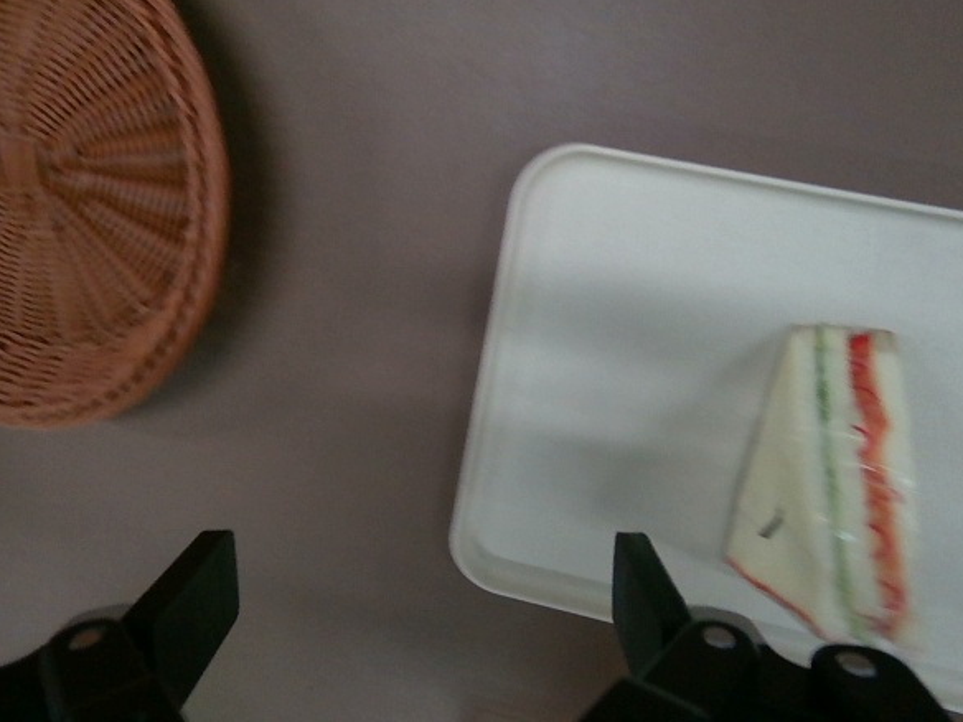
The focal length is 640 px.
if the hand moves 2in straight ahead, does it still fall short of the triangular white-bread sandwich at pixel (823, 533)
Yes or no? Yes
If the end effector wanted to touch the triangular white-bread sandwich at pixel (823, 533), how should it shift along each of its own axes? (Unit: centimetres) 16.2cm right; 5.1cm down; 10.3cm forward
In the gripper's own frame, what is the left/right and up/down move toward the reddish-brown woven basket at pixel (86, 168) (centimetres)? 20.7cm left; 11.2cm up
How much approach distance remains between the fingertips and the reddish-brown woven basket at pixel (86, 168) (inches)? 8.6in
